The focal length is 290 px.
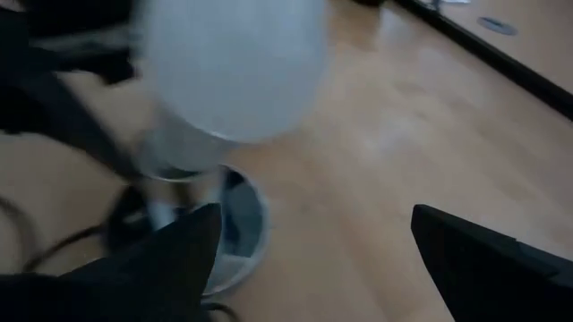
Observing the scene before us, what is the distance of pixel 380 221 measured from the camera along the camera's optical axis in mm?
219

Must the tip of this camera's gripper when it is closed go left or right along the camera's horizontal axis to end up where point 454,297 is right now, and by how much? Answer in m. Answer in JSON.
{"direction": "right", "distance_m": 0.038}

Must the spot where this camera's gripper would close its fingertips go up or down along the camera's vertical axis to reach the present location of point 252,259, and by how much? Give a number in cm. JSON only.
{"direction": "down", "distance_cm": 4.4}

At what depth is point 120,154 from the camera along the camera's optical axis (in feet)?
0.402

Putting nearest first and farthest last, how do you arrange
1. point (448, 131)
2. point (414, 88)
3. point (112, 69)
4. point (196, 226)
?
point (196, 226), point (112, 69), point (448, 131), point (414, 88)

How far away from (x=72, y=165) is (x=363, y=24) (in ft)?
1.483

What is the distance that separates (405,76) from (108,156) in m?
0.364

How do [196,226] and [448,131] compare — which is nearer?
[196,226]

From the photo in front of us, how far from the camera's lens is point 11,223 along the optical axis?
179 millimetres

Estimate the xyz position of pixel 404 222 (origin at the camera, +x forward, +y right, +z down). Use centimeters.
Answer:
(22.1, 8.9, 4.6)

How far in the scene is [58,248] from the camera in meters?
0.173

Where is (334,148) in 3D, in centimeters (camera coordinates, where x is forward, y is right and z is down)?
(26.7, 4.3, -1.2)

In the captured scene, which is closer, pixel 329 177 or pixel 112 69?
pixel 112 69

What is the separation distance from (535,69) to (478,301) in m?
0.535

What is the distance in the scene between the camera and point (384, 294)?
0.182 meters

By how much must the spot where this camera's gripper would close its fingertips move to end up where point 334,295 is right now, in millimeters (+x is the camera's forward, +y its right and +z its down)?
(69, 18, 64)

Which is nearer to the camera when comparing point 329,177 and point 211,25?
point 211,25

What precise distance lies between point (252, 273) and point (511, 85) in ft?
1.472

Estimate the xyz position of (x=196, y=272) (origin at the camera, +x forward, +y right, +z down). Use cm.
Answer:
(8.5, -2.7, 3.2)

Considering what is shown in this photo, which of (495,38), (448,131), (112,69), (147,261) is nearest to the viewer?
(147,261)

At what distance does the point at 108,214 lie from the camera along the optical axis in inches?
7.50

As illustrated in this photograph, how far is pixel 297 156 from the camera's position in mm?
254

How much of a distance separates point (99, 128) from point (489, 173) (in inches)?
12.26

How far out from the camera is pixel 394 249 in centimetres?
20.5

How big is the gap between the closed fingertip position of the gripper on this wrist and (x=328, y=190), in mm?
126

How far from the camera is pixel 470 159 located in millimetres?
283

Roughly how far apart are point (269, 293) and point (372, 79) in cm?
28.8
